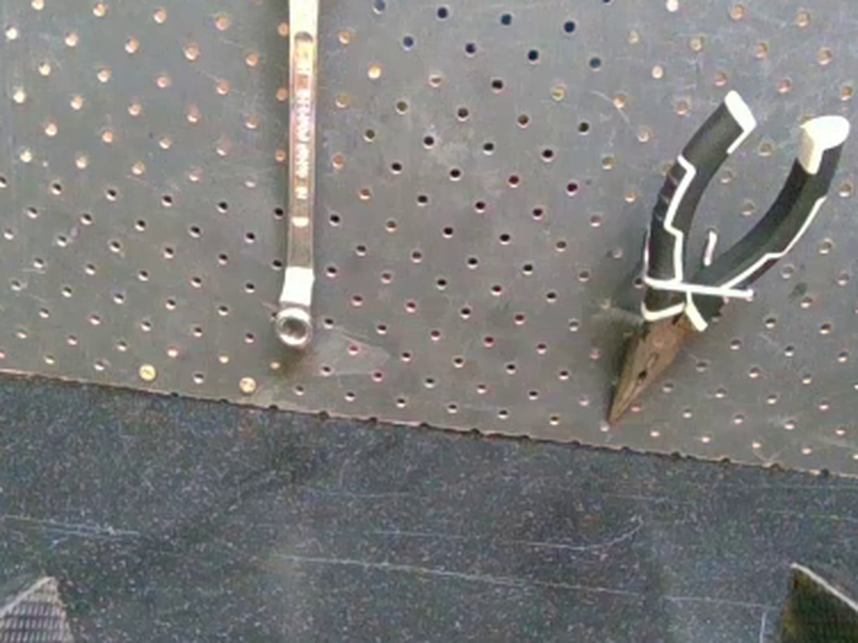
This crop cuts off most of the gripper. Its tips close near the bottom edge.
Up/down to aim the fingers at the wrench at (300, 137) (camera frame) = up
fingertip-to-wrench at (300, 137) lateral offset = left 6.0 centimeters
